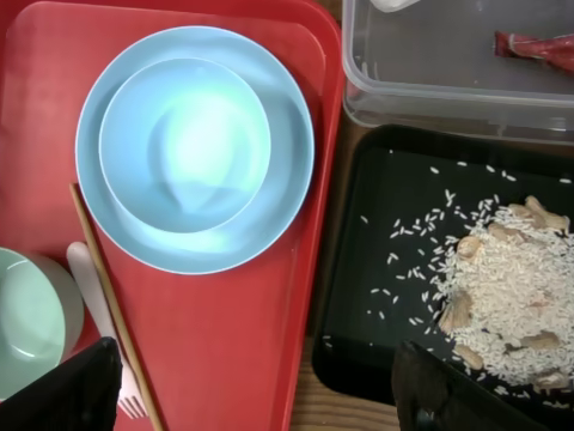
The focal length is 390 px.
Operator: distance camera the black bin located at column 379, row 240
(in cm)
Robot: 30.2 cm
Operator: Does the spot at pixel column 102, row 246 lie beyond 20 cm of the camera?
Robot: yes
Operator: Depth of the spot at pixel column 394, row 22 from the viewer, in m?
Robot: 0.293 m
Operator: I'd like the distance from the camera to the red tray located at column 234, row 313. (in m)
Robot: 0.311 m
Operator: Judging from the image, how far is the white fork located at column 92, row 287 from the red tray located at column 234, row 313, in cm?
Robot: 12.1 cm
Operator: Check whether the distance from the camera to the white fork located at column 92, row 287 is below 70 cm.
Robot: yes
